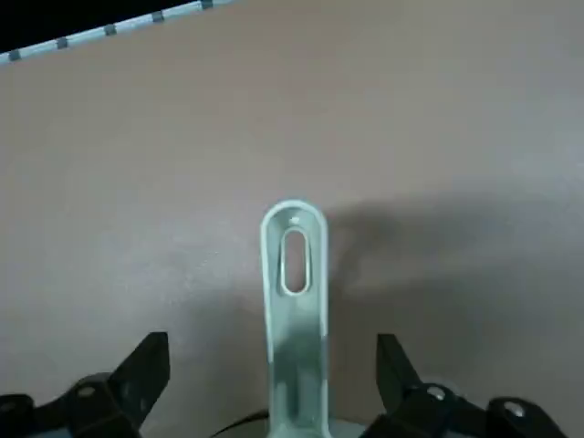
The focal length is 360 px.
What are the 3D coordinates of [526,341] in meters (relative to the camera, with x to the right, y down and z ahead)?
(0.160, 0.080, 0.240)

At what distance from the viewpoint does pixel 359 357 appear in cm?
24.4

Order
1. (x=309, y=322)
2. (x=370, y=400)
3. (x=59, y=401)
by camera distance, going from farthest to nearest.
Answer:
(x=370, y=400), (x=309, y=322), (x=59, y=401)

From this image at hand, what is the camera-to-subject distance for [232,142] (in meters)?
0.26

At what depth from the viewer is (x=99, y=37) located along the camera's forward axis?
10.91 inches

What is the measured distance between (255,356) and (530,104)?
0.878 feet

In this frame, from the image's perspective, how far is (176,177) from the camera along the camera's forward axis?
0.26 meters

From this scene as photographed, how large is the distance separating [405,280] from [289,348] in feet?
0.34

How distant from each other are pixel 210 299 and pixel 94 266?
9.0 cm

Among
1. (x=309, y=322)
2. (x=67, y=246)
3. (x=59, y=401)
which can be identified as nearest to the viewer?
(x=59, y=401)

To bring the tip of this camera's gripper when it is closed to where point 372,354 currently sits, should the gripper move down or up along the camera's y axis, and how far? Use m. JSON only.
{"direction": "down", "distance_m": 0.040}

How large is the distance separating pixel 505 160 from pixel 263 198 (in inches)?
6.92

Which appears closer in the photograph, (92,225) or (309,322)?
(309,322)

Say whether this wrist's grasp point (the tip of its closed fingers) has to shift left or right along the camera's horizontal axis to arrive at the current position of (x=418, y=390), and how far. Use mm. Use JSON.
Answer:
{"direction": "right", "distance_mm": 43}

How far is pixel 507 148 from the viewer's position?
0.828ft

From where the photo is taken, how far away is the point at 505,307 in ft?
0.80

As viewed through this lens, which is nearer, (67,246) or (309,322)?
(309,322)

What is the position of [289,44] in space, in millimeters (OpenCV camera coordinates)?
(-3, -137, 268)

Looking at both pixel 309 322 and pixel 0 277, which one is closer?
pixel 309 322

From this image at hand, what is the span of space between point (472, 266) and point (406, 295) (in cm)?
5.0

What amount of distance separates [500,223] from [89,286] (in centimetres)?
29.9

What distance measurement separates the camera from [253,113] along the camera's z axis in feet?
0.87

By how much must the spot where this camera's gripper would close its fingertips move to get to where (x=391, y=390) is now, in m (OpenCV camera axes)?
(0.040, 0.003, -0.042)

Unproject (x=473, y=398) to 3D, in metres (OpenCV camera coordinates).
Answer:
(0.122, 0.118, 0.238)

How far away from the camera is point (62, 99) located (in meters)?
0.27

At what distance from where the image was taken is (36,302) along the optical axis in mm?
258

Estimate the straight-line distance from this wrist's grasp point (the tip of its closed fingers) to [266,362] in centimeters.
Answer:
10.2
